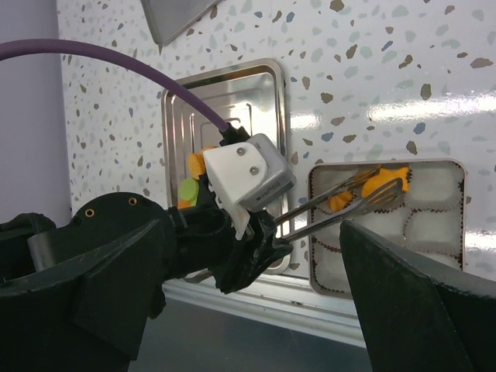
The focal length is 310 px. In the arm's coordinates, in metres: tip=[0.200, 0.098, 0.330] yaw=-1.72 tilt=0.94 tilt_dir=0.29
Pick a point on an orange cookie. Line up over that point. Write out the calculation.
Orange cookie: pixel (384, 182)
Spot straight below the gripper: (364, 194)
Error right in the image ≈ 0.024 m
Error up in the image ≈ 0.016 m
Image right, in the arm's axes = (cos(yaw), sin(yaw)) = (cos(-1.72), sin(-1.72)) = (-0.149, -0.989)
Image up, in the arm's axes = (-sin(yaw), cos(yaw)) = (0.989, -0.149)
Move = error right * image right + error up * image up = 0.024 * (-0.149, -0.989) + 0.016 * (0.989, -0.149) = (0.012, -0.026) m
Target = tip + move = (0.200, 0.098) + (0.012, -0.026) = (0.212, 0.072) m
Distance to move = sqrt(0.012^2 + (-0.026)^2) = 0.029 m
Already lined up (within 0.02 m)? 0.029 >= 0.02, so no
